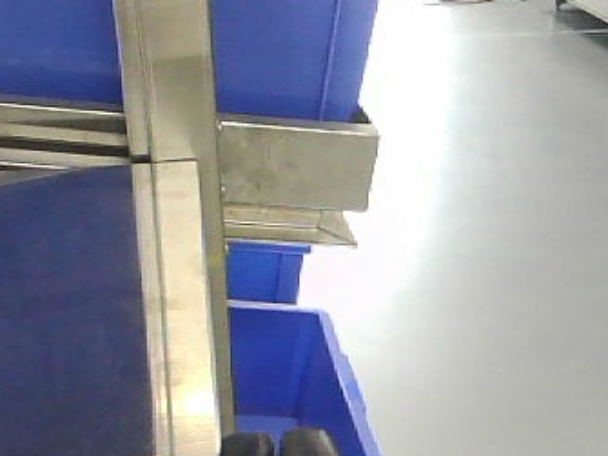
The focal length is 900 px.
Query: How distant is the surface at [327, 129] from the surface at [242, 335]?
a. 417 millimeters
b. 610 millimeters
Result: b. 610 millimeters
Query: How much distance separates the camera from the surface at [311, 168]?
a. 724 millimeters
b. 389 millimeters
Result: a. 724 millimeters
Query: What's the range from the camera to the surface at [327, 129]?
a. 1429 millimeters
b. 717 millimeters
Result: b. 717 millimeters
Query: Is the surface at [78, 267] located more distant from the camera compared to the surface at [293, 393]?
a. Yes
b. No
Result: b. No
